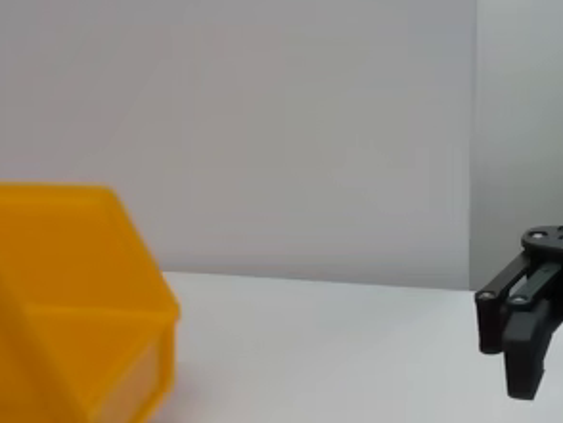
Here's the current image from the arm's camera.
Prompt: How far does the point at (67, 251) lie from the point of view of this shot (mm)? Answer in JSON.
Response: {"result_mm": 573}

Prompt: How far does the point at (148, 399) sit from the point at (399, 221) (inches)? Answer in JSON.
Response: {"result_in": 14.2}

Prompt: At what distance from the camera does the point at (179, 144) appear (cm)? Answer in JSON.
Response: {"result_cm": 88.1}

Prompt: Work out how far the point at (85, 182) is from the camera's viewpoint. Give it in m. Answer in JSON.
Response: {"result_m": 0.902}

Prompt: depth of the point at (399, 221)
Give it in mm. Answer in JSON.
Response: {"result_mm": 858}

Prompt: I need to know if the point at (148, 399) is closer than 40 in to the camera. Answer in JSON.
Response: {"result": true}

